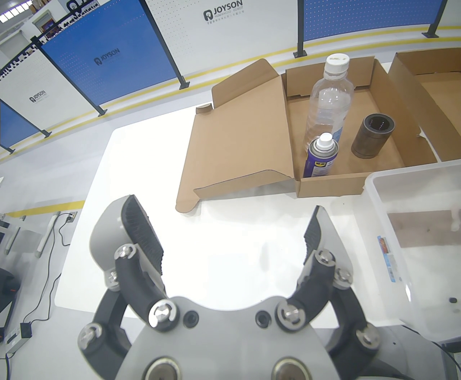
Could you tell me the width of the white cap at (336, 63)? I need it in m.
The physical width of the white cap at (336, 63) comes out to 0.030 m.
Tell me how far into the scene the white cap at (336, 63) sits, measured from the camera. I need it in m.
The white cap at (336, 63) has a depth from the camera of 0.215 m.
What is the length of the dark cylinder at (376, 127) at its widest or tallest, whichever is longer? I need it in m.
End to end, the dark cylinder at (376, 127) spans about 0.083 m.
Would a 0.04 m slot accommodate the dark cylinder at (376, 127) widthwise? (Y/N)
N.
